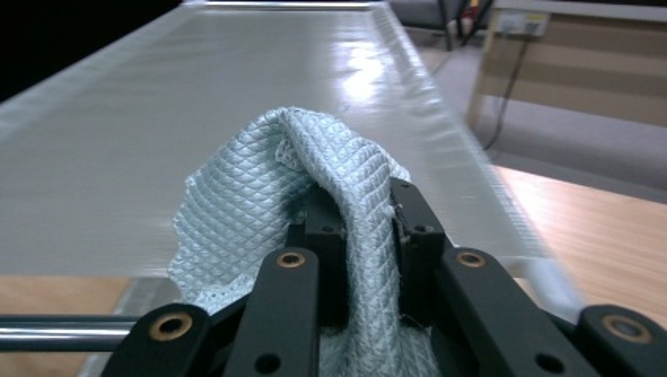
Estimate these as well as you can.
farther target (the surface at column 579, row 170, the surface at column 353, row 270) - The surface at column 579, row 170.
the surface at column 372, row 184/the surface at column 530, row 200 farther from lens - The surface at column 530, row 200.
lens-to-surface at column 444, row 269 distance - 7.0 centimetres.
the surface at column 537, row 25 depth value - 126.9 centimetres.
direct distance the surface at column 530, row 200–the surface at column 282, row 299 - 45.6 centimetres.
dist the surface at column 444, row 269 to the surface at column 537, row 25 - 154.3 centimetres.
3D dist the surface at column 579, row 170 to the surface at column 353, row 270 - 196.2 centimetres.
